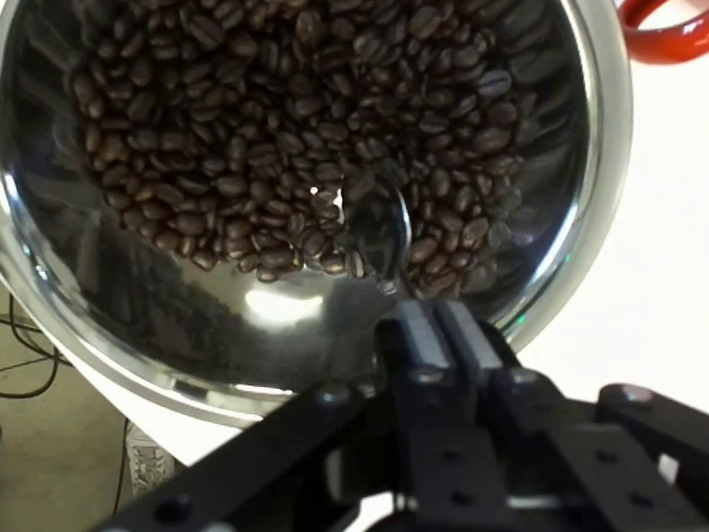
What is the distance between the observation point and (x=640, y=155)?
0.959ft

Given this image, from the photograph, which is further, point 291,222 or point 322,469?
point 291,222

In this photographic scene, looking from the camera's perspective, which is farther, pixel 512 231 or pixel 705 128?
pixel 705 128

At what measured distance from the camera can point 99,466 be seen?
1577 millimetres

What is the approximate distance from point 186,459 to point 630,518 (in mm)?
336

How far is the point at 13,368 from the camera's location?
1.41 metres

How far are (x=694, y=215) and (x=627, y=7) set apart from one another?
0.11m

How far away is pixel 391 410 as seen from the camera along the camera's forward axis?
125mm

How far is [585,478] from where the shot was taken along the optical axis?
96 mm

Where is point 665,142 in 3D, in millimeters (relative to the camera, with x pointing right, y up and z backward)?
(131, 52, -290)

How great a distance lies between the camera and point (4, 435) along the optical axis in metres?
1.51

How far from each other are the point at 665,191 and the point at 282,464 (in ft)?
0.85

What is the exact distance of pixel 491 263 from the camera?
0.728 feet

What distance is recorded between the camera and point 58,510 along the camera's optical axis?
164.9cm

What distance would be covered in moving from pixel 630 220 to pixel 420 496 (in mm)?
252

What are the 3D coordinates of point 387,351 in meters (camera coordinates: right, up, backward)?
(0.008, -0.020, -0.156)

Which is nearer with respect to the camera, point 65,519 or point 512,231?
point 512,231
